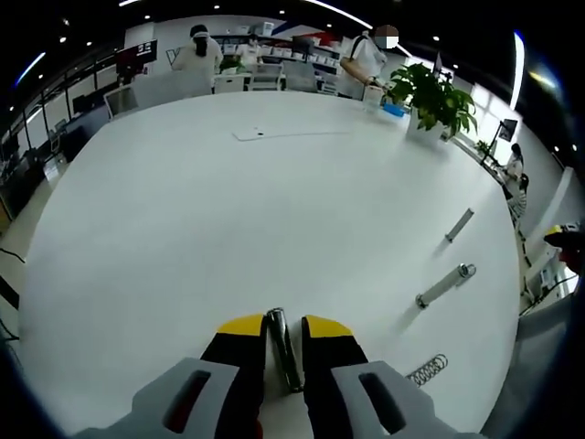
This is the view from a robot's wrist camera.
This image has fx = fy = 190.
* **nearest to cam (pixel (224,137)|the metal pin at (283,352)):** The metal pin at (283,352)
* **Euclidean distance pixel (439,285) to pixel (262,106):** 0.614 metres
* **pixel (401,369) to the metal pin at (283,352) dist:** 0.097 metres
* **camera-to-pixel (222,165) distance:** 0.248 metres
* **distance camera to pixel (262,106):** 0.513 metres
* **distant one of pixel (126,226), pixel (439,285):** Pixel (126,226)
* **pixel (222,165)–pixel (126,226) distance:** 0.150 metres
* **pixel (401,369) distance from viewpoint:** 0.100 metres
